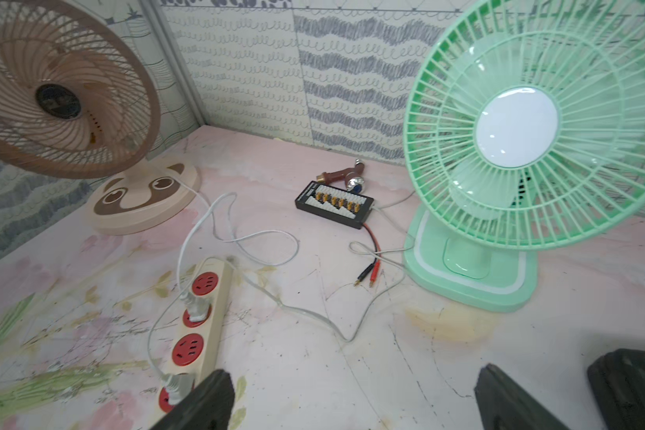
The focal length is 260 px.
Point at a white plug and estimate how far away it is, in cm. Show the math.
Position in the image: (196, 305)
Opposite edges: (190, 291), (204, 320)
Size in pixels = sqrt((204 - 190)**2 + (320 - 291)**2) = 32 px
Actual size ~ 4.0 cm
Depth = focal length * actual size / size in pixels = 260 * 4.0 / 32 = 32.5 cm
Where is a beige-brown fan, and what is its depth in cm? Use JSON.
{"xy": [68, 100], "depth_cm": 38.4}
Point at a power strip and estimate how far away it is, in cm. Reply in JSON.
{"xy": [194, 348], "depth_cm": 32.6}
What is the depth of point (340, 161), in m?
0.632
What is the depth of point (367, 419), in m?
0.296
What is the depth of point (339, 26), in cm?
50.0
